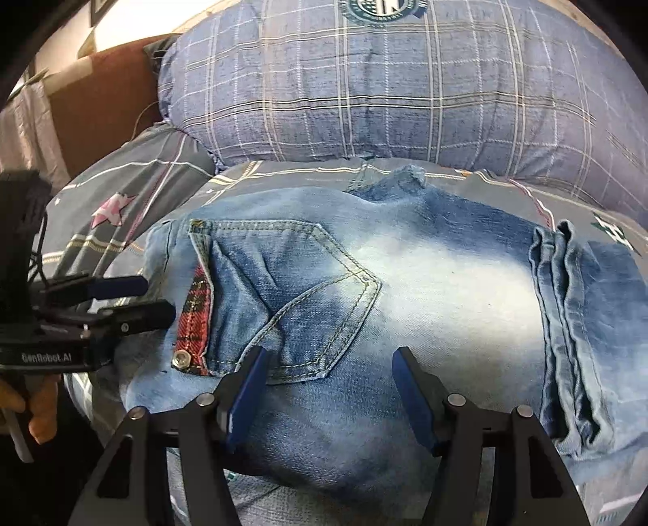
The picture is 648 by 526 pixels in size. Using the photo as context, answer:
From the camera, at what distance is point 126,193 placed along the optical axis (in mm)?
306

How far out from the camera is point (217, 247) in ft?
0.520

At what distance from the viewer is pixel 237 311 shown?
5.13 inches

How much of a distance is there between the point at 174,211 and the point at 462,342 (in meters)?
0.450

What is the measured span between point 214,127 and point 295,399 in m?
0.552

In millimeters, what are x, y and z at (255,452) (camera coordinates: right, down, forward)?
(-33, 77, 91)

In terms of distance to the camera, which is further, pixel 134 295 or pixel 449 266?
pixel 134 295

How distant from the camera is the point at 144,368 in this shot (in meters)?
0.115

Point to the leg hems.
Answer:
(567, 324)

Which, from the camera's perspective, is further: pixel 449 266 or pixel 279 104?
pixel 279 104

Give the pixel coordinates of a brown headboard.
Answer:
(93, 100)

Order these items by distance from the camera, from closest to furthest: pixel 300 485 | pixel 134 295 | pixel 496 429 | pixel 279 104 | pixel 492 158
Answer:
pixel 496 429 → pixel 300 485 → pixel 134 295 → pixel 492 158 → pixel 279 104

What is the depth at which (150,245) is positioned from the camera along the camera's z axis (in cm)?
19.6

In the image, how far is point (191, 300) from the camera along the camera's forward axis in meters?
0.124

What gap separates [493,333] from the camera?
11.9 centimetres

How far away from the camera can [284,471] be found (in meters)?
0.087

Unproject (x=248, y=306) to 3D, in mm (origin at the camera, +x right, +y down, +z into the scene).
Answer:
(-44, 12, 133)

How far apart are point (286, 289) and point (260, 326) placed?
2.8 centimetres

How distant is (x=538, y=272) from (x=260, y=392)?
197mm
